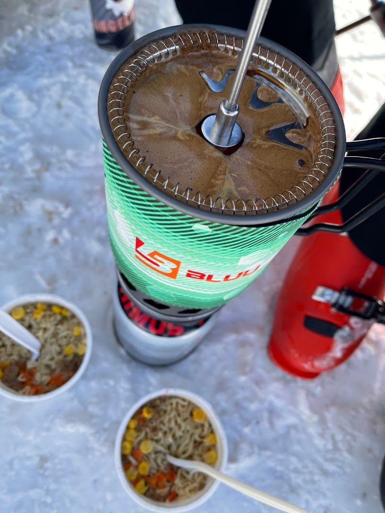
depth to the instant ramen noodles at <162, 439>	22.3 inches
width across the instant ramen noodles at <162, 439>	3.4 inches
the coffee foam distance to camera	14.6 inches
